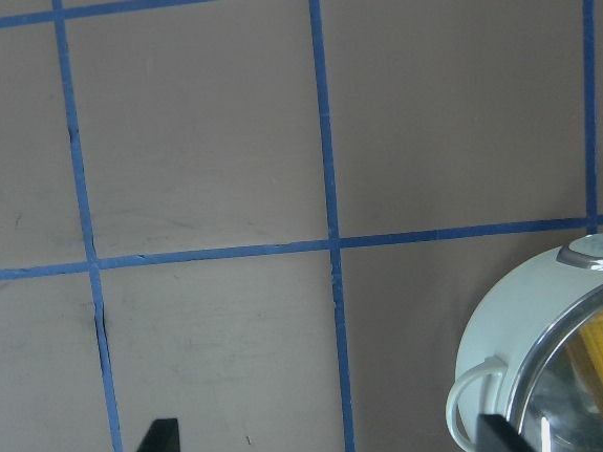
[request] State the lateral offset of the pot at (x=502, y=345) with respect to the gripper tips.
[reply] 15 cm right
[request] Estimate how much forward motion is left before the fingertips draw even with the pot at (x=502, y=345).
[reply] 21 cm
